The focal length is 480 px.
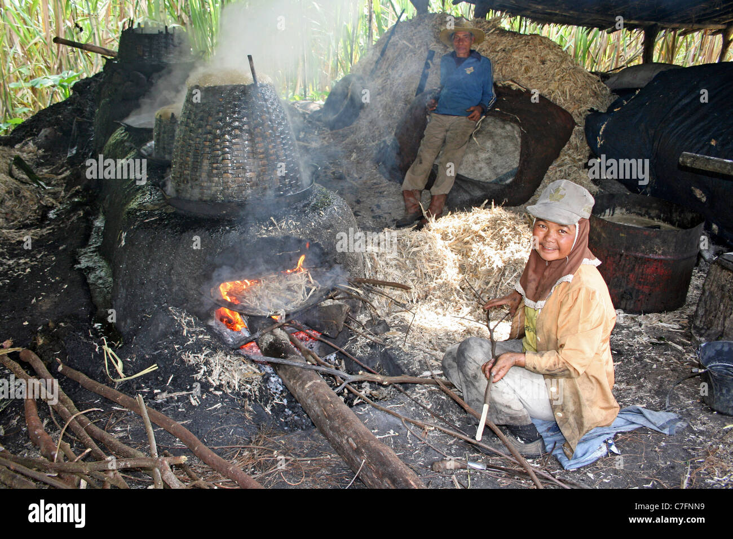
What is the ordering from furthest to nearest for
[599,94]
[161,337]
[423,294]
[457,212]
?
[599,94] → [457,212] → [423,294] → [161,337]

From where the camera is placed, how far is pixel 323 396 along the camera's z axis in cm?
331

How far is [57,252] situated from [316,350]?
4.00m

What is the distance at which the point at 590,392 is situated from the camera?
123 inches

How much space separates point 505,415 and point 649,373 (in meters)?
1.88

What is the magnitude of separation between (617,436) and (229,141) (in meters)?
3.77

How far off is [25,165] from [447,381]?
24.7ft

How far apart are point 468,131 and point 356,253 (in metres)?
3.43

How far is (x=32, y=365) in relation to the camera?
3832 millimetres

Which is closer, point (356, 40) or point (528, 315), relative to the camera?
point (528, 315)

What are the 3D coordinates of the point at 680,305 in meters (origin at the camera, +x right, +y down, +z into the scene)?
(3.52, 0.40, 5.41)

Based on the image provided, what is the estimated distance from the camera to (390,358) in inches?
178

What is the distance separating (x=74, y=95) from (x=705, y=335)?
11.6 meters

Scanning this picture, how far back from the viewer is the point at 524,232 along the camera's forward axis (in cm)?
602

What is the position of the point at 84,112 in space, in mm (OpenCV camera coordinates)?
(-5698, -3171, 9758)

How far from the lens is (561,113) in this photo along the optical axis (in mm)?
7566

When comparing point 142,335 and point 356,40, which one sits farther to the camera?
point 356,40

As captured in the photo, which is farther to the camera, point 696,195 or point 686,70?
point 686,70

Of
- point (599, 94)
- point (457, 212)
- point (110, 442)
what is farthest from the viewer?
point (599, 94)

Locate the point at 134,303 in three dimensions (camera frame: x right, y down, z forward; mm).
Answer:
(-1997, 289, 4160)

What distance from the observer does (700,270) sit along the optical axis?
20.9 ft

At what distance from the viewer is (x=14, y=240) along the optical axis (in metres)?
6.62

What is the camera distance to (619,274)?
534 cm
